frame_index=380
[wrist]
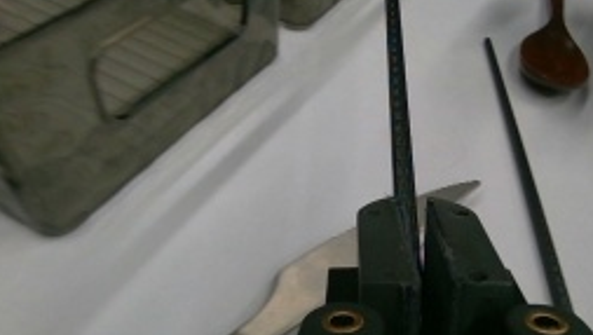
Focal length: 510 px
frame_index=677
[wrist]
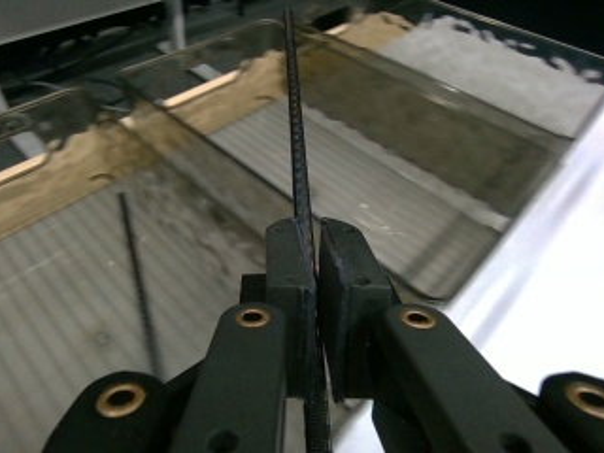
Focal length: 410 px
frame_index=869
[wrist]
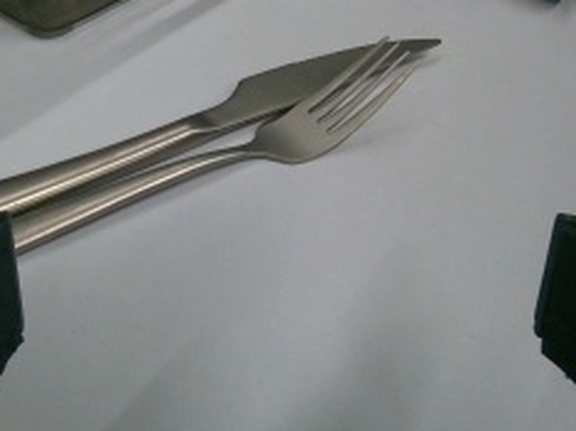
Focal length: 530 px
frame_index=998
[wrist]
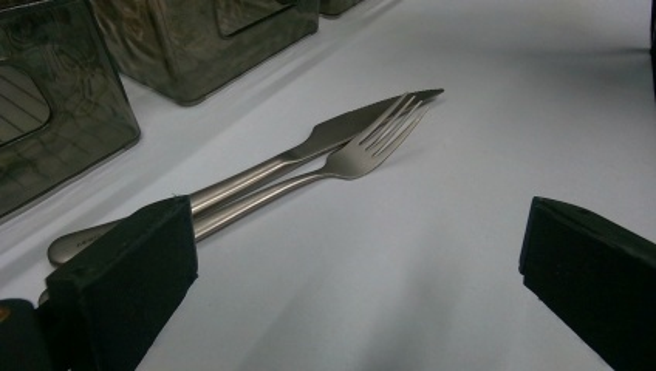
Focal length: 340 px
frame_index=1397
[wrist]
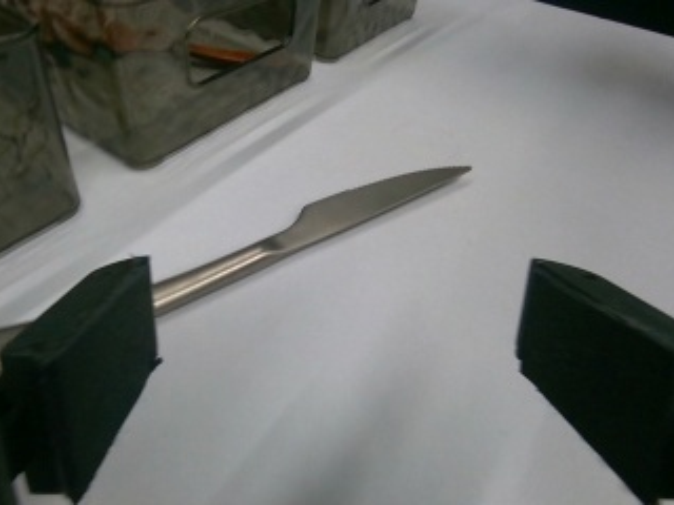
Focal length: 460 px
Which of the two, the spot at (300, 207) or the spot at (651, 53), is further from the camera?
The spot at (651, 53).
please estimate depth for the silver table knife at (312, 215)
20.7 centimetres.
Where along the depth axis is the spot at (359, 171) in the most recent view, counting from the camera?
24.4 centimetres.
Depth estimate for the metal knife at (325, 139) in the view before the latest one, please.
19.2 centimetres.
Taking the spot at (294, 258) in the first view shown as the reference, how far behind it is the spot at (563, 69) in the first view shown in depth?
7.2 centimetres.
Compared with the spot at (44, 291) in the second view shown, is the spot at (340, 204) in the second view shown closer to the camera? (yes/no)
No.
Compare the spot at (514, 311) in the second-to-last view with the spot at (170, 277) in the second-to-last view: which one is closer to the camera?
The spot at (170, 277) in the second-to-last view.
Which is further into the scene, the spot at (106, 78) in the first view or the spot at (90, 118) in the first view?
The spot at (106, 78) in the first view.
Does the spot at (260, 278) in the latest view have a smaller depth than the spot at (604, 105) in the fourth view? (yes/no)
Yes.
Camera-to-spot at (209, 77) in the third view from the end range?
20.9 centimetres.
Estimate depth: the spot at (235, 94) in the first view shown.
25.9 centimetres.
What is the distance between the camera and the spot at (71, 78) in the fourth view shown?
14.5 centimetres.
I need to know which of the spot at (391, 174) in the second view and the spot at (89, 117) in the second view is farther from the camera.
The spot at (391, 174) in the second view.
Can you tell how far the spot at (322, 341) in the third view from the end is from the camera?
14.6 centimetres.
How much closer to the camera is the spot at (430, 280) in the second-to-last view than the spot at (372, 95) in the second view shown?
19.0 centimetres.
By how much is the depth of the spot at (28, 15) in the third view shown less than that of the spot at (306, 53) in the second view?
16.4 centimetres.
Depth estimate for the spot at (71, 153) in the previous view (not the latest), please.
15.9 centimetres.
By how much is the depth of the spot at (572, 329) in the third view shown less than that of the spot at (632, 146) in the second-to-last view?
12.8 centimetres.
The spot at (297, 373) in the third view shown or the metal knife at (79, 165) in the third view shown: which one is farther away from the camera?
The metal knife at (79, 165) in the third view shown.
